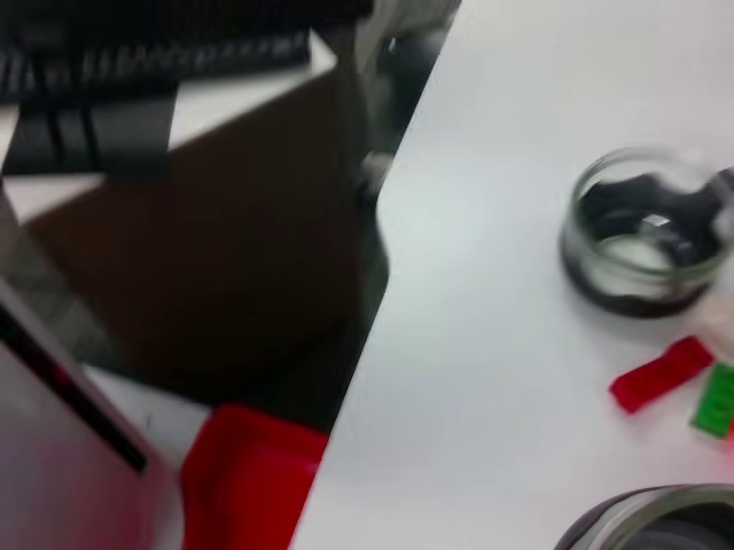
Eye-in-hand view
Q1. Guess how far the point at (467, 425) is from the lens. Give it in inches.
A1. 12.2

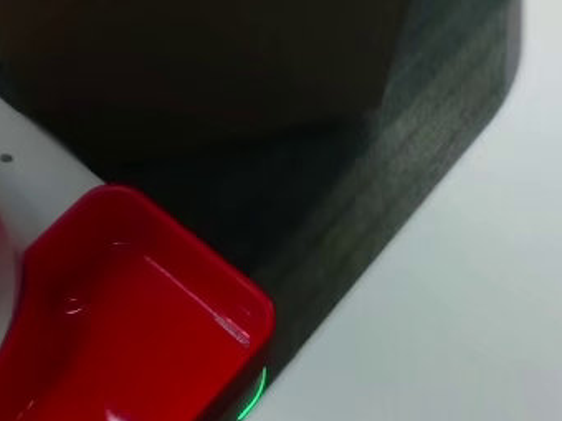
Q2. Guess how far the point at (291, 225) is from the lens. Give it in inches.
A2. 40.3

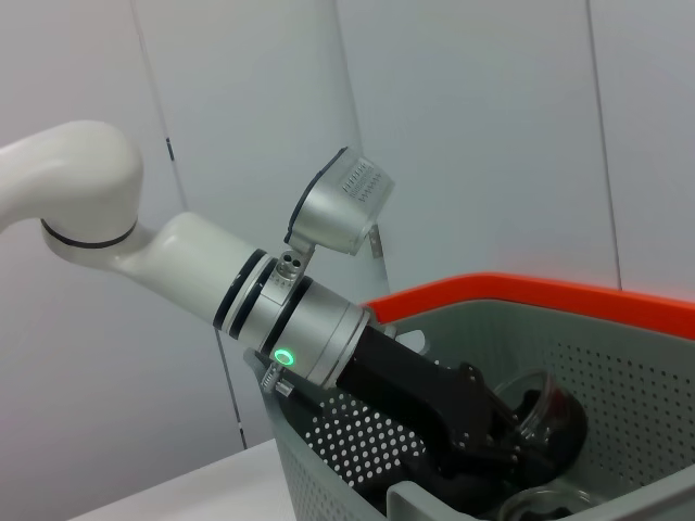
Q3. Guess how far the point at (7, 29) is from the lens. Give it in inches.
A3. 27.7

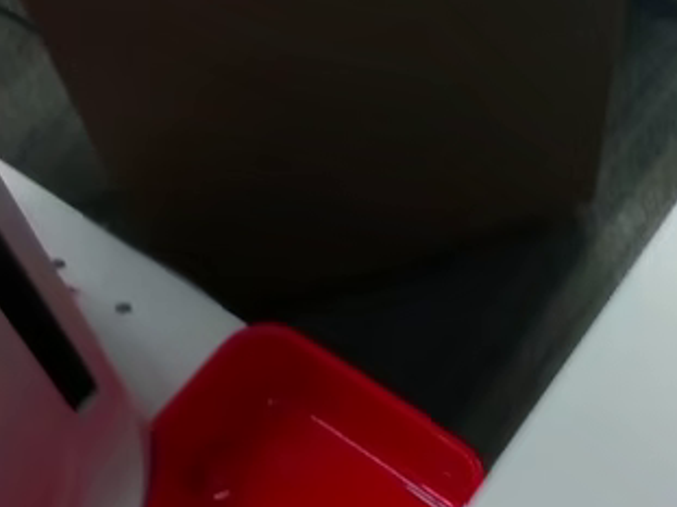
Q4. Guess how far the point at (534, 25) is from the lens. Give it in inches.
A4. 31.6

